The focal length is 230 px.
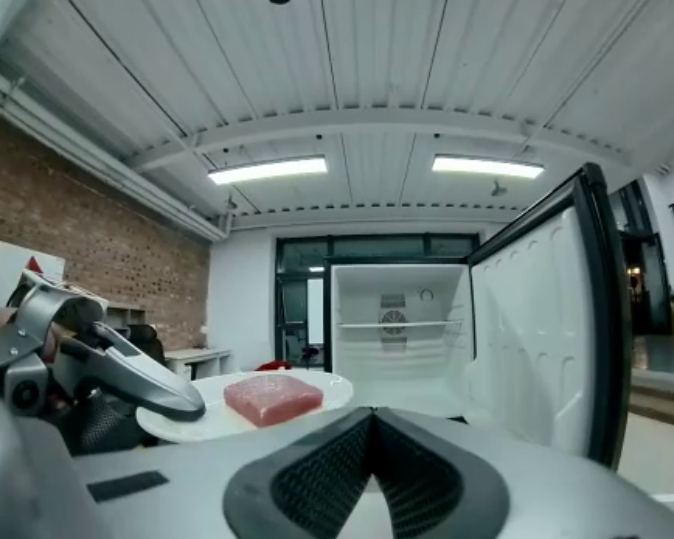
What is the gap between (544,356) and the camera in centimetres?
25.4

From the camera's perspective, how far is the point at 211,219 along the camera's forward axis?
3.927 meters

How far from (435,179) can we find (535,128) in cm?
135.8

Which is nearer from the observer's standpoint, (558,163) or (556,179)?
(558,163)

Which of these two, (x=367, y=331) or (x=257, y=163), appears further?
(x=257, y=163)

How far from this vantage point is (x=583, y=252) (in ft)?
0.617

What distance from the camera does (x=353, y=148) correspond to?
2.398 metres

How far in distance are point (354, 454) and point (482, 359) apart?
51.3 cm

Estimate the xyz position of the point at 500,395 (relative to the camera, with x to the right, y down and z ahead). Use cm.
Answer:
(32.5, 25.3, 36.0)

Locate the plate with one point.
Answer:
(210, 427)

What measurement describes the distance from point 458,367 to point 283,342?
361.8 centimetres

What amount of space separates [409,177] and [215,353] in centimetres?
358.8

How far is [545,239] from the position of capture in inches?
10.37

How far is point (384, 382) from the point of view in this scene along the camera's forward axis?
725 millimetres

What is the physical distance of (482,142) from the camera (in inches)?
79.73

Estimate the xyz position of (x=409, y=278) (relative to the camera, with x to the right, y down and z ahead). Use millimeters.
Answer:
(222, 27, 701)

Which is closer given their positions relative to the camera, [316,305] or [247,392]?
[247,392]

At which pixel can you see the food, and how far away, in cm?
(272, 398), 15.6 cm

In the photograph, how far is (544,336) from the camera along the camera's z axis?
0.261 m
